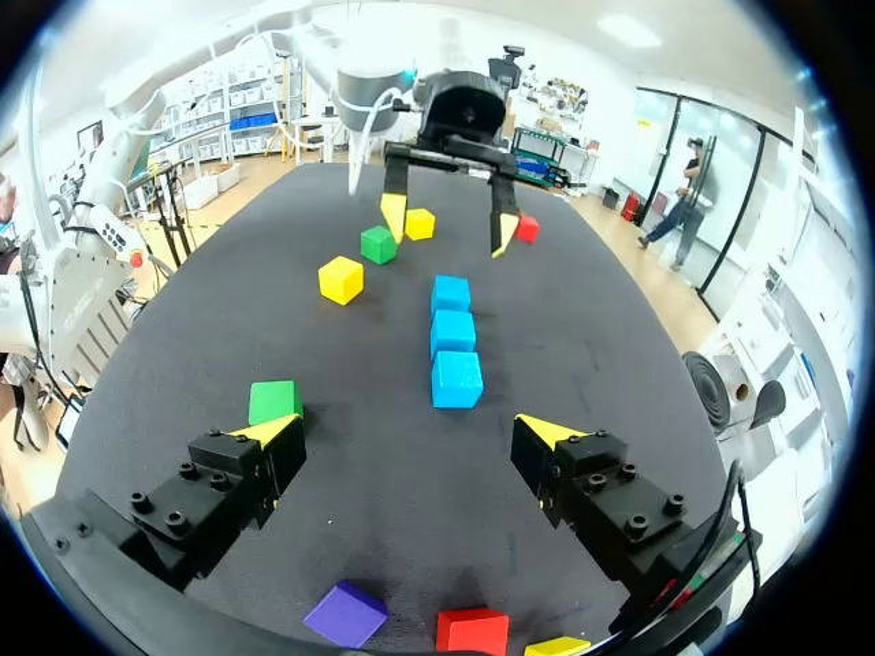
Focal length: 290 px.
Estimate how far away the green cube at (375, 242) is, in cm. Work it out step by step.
Actual size ~ 4.0 cm
Opposite edges: (369, 229), (385, 261)
Size in pixels = sqrt((385 - 369)**2 + (261 - 229)**2) = 36 px
Distance = focal length * actual size / size in pixels = 290 * 4.0 / 36 = 32.2 cm
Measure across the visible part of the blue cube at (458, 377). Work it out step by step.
Actual size ~ 4.0 cm
Opposite edges: (458, 351), (458, 407)
Size in pixels = 407 - 351 = 56 px
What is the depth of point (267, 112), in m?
3.179
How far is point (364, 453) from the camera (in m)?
0.170
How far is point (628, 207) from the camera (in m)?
3.253
